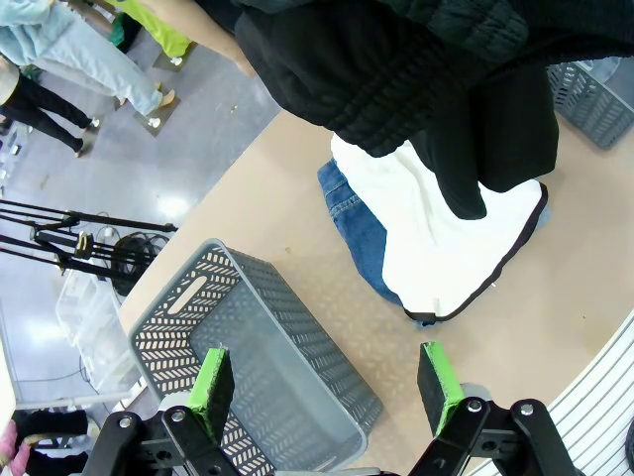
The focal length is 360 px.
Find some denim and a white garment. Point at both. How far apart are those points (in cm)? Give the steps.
Denim: at (362, 232), depth ≈ 45.2 cm
White garment: at (441, 257), depth ≈ 36.9 cm
Gap across the image ≈ 8.1 cm
Depth gap = 45.2 - 36.9 = 8.3 cm
Total distance = √(gap across the image² + depth gap²) = √(8.1² + 8.3²) = 11.6 cm
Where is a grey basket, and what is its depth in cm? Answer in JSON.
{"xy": [304, 411], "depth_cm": 46.8}
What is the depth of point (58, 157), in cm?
258.5
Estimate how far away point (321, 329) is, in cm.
47.5
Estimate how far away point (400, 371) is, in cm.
43.3
